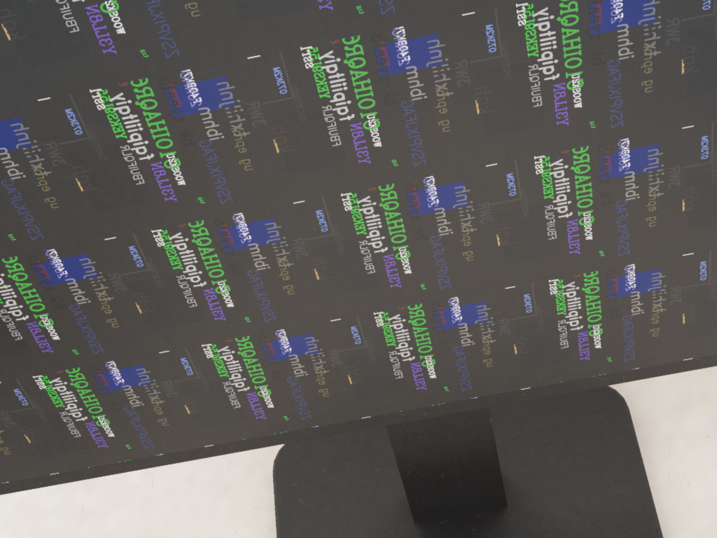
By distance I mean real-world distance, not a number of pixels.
Input: What is the Euclidean distance between point (688, 380) and point (155, 64)? Roughly is fine.
Output: Roughly 46 centimetres.
Input: What is the Euclidean distance between point (489, 445) and point (562, 22)? Roughly is fine.
Output: Roughly 30 centimetres.
Input: What is the Euclidean distance between point (413, 2) and point (293, 452)? Roughly is fine.
Output: Roughly 41 centimetres.
Input: How far from the camera would you say point (155, 64) is? Roughly is fine.
Output: Roughly 53 centimetres.
Input: Please tell me the depth of point (687, 359) as seen from the camera. Roughly is fine.
Output: Roughly 71 centimetres.
